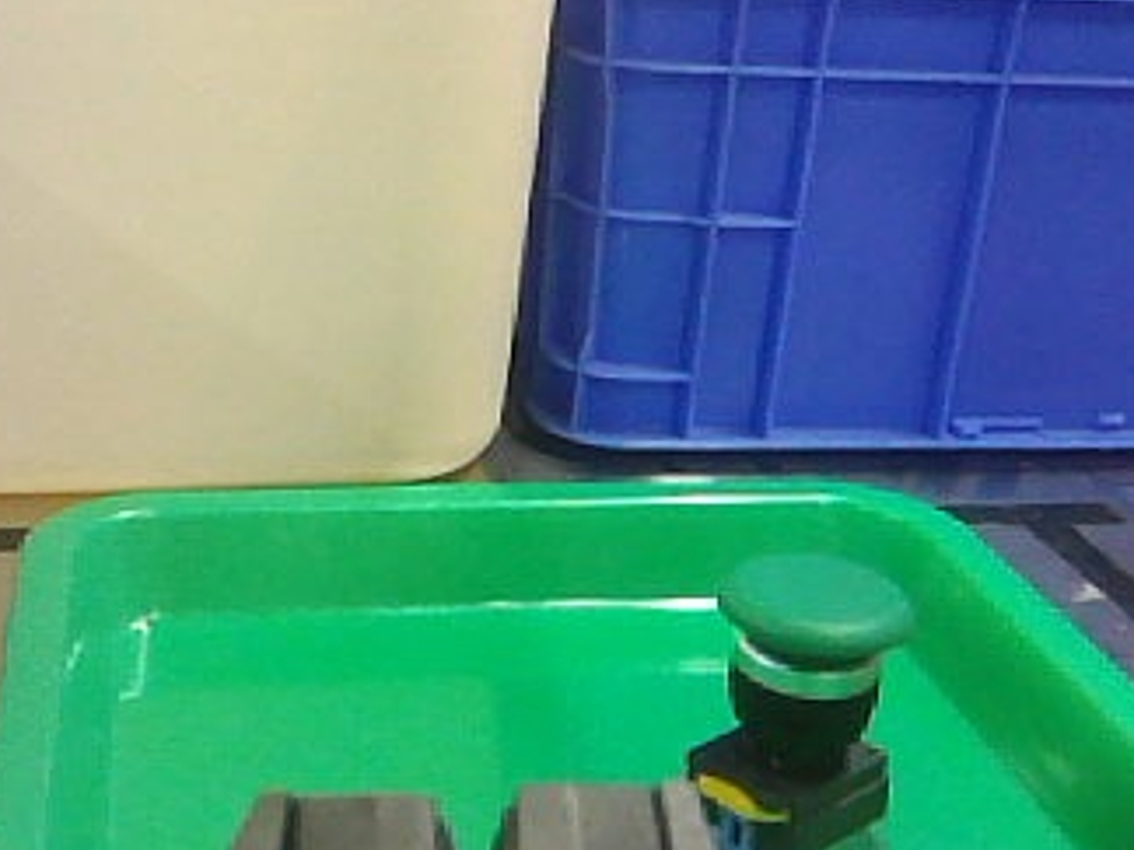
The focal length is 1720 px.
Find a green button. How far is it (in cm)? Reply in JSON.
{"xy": [817, 613], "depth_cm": 32.2}
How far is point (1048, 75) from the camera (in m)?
0.566
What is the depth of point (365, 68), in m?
0.494
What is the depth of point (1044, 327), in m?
0.604
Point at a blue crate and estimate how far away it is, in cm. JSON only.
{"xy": [848, 211], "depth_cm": 57.4}
